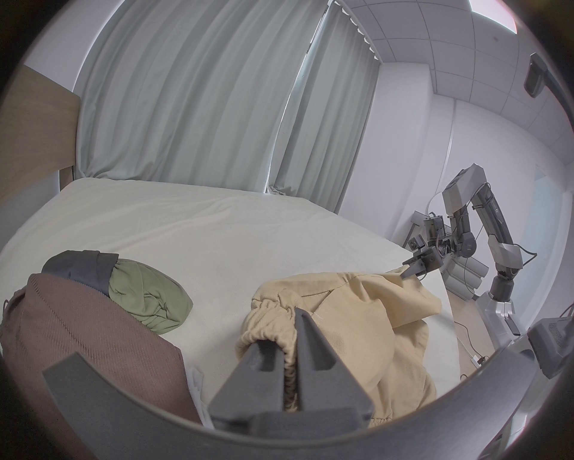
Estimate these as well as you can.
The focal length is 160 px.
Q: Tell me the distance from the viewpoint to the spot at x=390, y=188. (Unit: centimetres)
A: 182.4
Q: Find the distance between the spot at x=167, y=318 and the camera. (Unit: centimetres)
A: 15.7
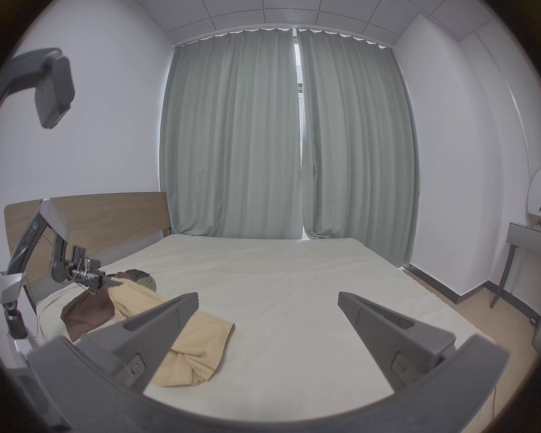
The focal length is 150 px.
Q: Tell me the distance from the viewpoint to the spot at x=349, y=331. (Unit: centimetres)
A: 38.0
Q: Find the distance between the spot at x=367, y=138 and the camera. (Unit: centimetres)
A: 123.2
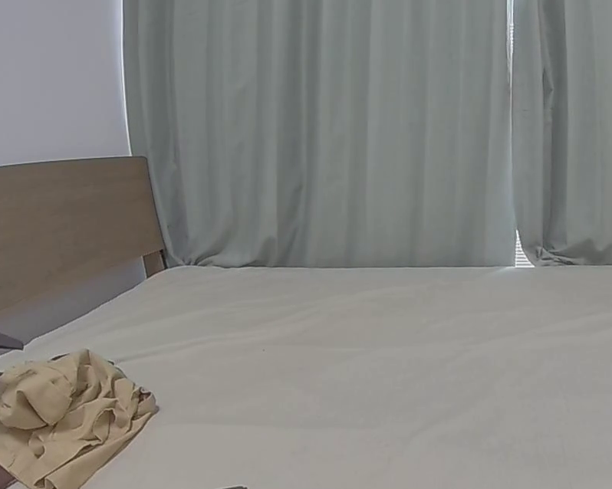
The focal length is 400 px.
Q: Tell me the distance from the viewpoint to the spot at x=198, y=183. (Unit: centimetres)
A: 166.1
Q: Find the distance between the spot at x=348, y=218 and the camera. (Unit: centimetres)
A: 151.0
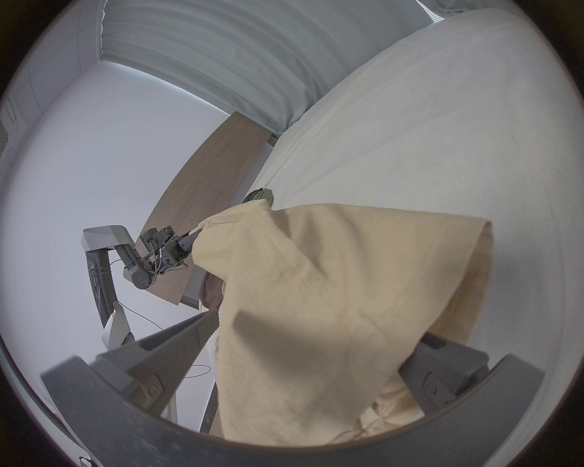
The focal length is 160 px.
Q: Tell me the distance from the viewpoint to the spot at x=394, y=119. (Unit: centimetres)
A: 17.7
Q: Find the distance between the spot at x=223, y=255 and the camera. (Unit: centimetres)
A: 22.9
